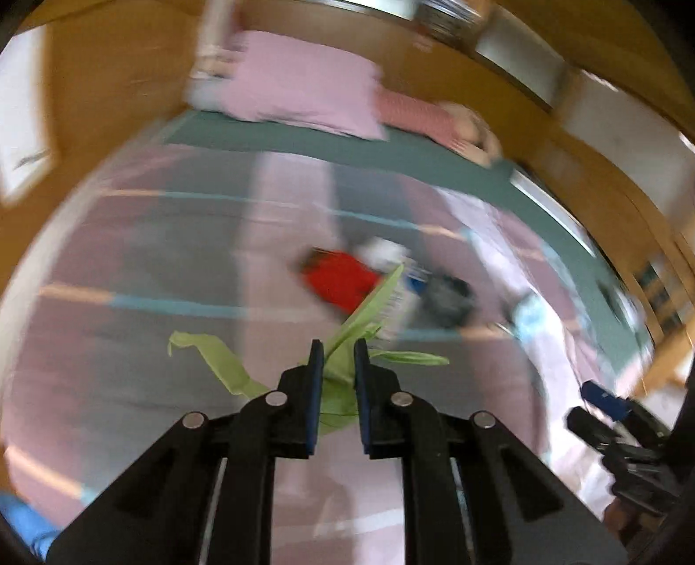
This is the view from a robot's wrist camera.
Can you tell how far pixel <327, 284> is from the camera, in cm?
27.1 cm
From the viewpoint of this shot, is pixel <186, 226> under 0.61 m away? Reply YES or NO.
YES
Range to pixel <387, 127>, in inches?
35.2 in
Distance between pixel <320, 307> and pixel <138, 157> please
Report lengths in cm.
48.2 cm
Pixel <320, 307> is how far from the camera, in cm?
28.5 cm
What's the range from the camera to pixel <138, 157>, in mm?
374 mm
